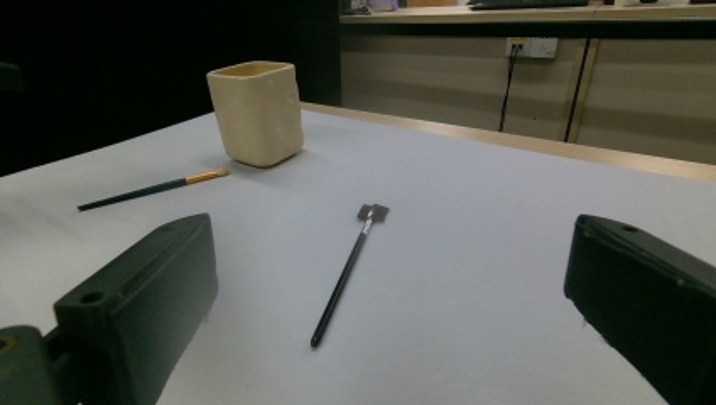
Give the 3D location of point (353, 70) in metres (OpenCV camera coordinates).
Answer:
(-0.013, -0.638, 1.750)

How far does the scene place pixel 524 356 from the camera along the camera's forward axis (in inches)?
8.06

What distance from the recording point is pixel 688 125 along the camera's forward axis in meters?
1.183

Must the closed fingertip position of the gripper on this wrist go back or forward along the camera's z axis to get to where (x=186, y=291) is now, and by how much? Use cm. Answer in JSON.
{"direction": "back", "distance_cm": 3.7}

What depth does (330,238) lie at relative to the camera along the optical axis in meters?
0.315

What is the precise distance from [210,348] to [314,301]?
0.234 ft

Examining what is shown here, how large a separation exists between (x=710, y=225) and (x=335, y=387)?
320mm

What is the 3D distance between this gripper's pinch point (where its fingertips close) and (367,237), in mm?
203

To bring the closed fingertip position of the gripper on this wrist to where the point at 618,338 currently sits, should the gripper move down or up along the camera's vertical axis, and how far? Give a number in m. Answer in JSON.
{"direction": "down", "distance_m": 0.019}

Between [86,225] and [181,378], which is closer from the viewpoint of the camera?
[181,378]

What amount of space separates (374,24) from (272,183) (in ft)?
3.572

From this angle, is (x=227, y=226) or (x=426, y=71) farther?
(x=426, y=71)

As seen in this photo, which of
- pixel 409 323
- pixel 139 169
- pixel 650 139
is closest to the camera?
pixel 409 323

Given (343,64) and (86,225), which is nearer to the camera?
(86,225)

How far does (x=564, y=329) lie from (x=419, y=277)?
0.313ft

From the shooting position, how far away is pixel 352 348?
0.719 ft

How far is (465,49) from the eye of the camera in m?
1.439

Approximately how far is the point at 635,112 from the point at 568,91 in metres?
0.223

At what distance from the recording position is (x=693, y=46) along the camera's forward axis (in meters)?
1.096

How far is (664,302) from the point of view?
62 mm

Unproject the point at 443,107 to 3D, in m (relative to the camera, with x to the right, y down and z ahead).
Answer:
(0.377, -0.419, 1.594)

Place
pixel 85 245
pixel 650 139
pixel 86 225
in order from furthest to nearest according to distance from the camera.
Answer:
1. pixel 650 139
2. pixel 86 225
3. pixel 85 245

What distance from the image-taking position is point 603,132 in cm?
132.3

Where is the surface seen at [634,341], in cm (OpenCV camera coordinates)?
(5.2, 2.6, 6.9)

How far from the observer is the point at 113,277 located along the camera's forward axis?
61 mm

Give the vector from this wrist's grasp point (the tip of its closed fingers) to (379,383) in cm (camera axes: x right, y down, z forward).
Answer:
(0.3, 9.0, 8.6)

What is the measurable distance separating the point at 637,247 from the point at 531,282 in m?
0.203
